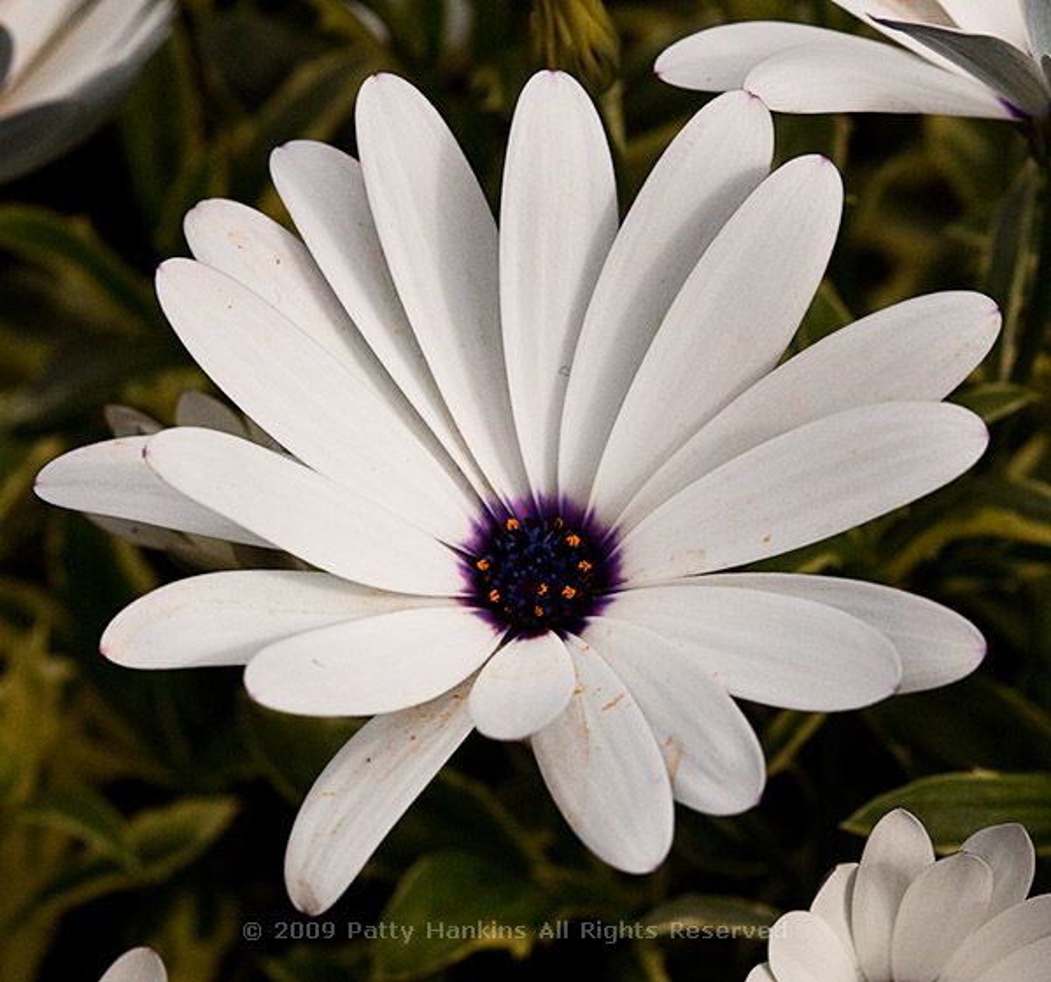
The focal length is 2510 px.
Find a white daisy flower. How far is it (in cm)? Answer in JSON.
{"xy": [536, 464], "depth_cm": 18.2}
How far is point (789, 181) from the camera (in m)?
0.168
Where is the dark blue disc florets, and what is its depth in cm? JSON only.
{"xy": [540, 571], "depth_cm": 18.0}
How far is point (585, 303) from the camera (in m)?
0.179
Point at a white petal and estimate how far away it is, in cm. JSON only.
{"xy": [440, 265], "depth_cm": 17.8}
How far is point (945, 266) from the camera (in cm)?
24.5
